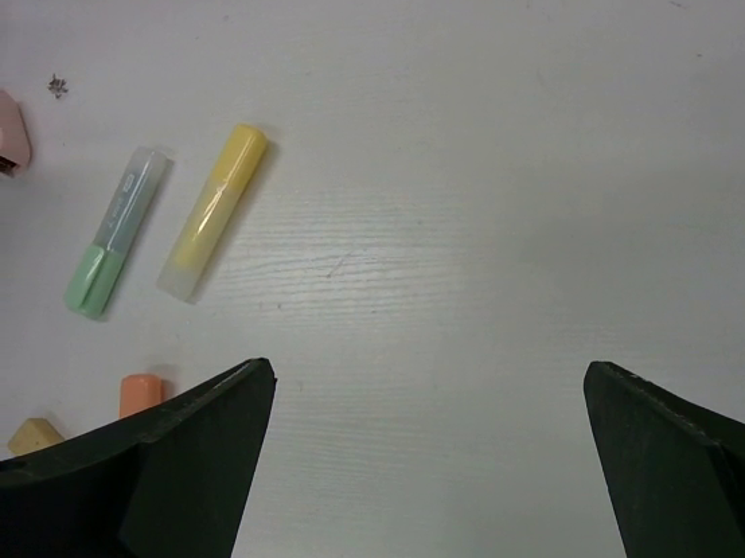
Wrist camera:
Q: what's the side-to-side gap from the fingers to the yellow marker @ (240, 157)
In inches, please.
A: left by 4.6 inches
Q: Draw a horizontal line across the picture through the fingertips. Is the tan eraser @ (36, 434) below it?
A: yes
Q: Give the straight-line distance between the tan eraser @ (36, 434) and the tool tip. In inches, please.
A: 11.9 inches
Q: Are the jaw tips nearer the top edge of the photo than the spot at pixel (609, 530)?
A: yes
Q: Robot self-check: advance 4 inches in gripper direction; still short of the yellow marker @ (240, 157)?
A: yes
